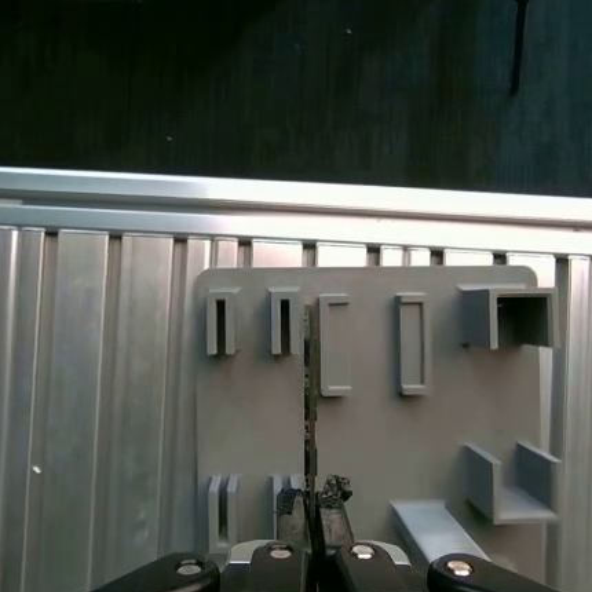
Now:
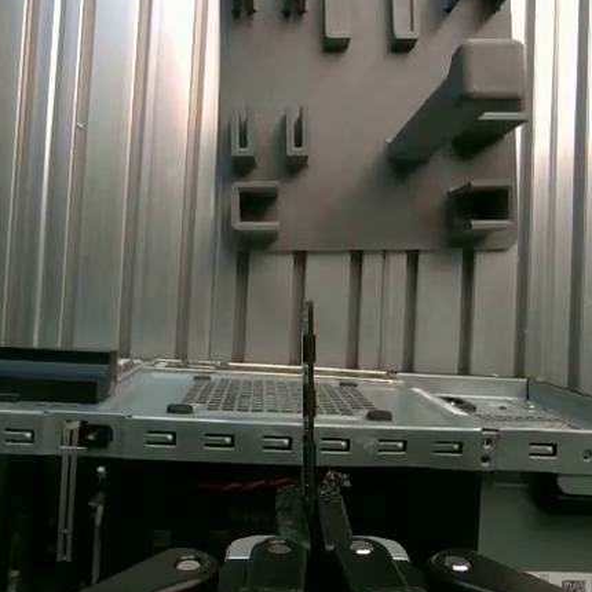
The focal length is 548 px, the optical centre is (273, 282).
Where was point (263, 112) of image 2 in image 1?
[246, 470]
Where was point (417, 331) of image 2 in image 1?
out of view
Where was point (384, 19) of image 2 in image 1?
[390, 359]
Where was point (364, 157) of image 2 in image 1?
[362, 523]
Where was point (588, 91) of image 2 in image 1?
out of view
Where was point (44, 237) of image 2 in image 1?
out of view
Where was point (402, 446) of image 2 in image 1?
out of view
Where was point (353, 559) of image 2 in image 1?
on the gripper
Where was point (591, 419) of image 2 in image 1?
out of view
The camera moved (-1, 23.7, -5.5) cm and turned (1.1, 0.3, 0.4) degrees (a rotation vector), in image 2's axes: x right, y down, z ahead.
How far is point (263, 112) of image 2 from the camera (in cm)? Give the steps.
In image 1: (246, 470)
Lens distortion: small
Corrected for the turn = (246, 470) rotated by (-1.1, -0.3, -0.4) degrees = (244, 482)
Shift in y = 482 − 112 = 370 px
Pixels from centre = 482 − 282 = 200 px
Depth = (focal length × move down − pixels from centre × move ahead) ÷ shift = (548 × 23.7 − 200 × (-5.5)) ÷ 370 = (12987.6 − (-1100)) ÷ 370 = 14087.6 ÷ 370 = 38.1 cm
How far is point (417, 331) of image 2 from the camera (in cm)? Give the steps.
In image 1: out of view, so can't triangulate
Depth ≈ 38.2 cm
